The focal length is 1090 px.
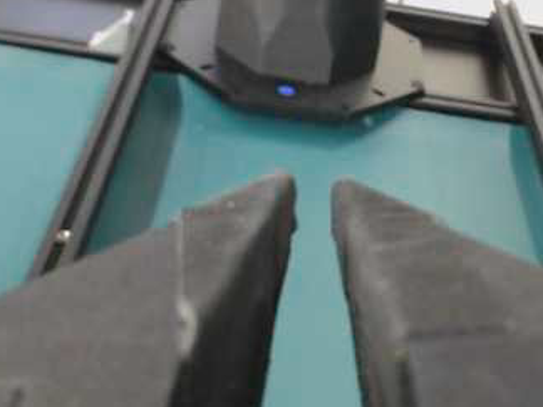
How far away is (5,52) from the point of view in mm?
823

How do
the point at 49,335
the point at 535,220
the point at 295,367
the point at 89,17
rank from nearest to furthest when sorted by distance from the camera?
the point at 49,335 → the point at 295,367 → the point at 535,220 → the point at 89,17

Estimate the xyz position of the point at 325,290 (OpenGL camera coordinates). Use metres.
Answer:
(0.032, -0.051, -0.636)

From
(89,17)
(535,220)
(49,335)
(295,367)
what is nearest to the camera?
(49,335)

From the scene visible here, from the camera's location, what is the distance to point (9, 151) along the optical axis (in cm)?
71.0

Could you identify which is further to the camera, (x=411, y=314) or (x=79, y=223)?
(x=79, y=223)

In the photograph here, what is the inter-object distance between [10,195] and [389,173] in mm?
254

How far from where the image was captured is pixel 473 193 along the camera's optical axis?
2.463 feet

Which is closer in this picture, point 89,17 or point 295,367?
point 295,367

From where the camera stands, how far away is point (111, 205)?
0.677 m

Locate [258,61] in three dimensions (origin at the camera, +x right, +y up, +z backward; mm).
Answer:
(-9, 104, -793)

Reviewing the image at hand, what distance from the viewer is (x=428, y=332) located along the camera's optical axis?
0.086 m

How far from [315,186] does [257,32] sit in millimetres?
131

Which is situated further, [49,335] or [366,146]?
[366,146]

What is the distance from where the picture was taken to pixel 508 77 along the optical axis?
0.888 metres

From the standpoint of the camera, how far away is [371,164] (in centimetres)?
76.4

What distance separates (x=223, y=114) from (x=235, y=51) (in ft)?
0.177

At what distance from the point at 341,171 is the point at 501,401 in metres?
0.674

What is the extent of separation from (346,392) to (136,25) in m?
0.376

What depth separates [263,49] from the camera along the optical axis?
2.579ft

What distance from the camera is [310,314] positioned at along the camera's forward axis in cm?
61.6

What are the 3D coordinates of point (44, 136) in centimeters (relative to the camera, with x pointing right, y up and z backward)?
(-15.0, 4.5, -73.1)

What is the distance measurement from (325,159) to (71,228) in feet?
0.719
